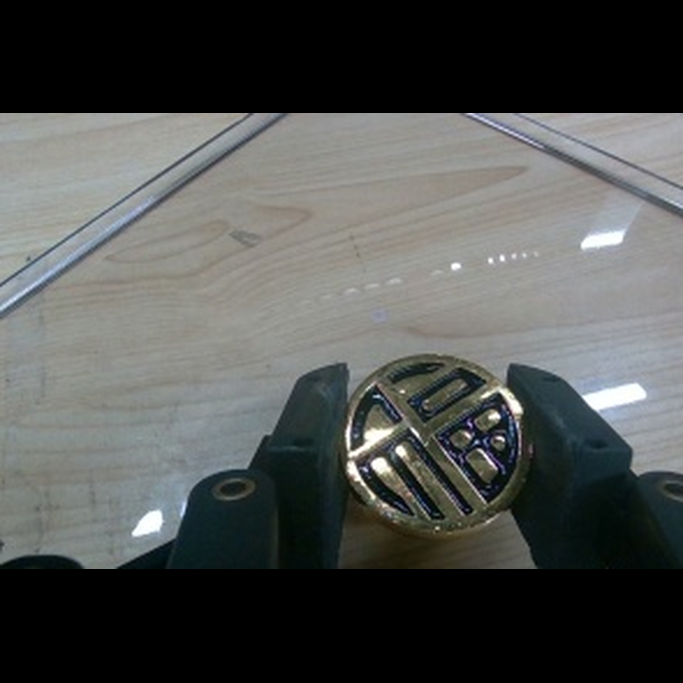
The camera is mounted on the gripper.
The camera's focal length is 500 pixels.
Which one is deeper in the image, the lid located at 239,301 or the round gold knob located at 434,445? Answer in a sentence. The lid is deeper.
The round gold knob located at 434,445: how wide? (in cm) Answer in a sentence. It measures about 2.6 centimetres.
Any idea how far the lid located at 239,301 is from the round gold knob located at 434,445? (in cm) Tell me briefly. Approximately 8.9 centimetres.
